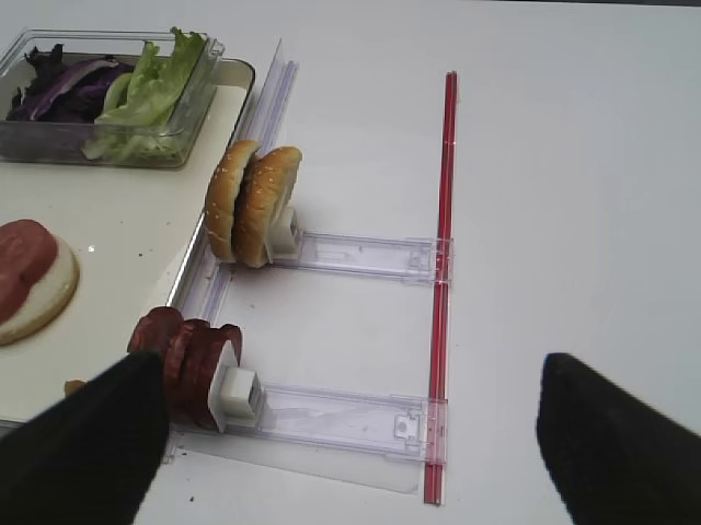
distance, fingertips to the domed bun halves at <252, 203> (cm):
24
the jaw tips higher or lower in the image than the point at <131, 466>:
higher
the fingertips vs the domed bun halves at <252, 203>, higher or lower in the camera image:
lower
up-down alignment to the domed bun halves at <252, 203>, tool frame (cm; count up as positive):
-3
